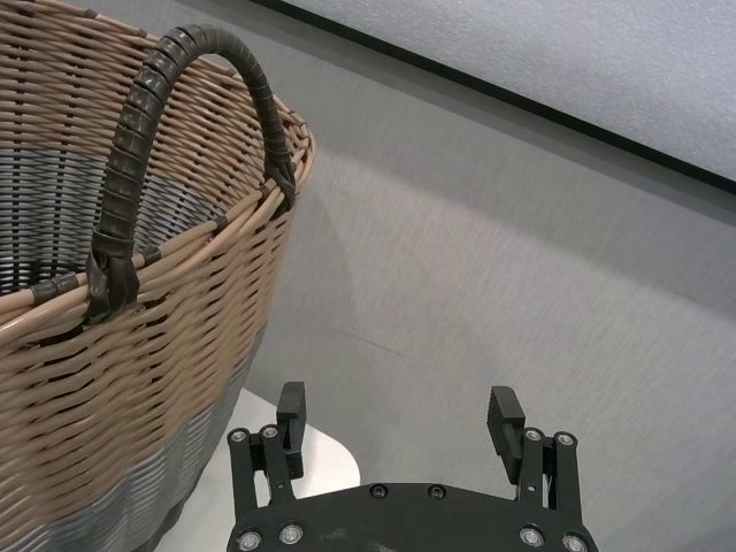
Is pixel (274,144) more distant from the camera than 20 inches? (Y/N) N
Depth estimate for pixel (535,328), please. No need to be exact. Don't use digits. twenty-three inches
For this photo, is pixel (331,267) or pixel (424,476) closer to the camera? pixel (331,267)
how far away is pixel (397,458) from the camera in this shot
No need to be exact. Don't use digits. twenty-eight inches
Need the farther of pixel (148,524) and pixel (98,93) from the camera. pixel (98,93)
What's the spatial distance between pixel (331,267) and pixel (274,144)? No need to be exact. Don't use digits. fourteen inches
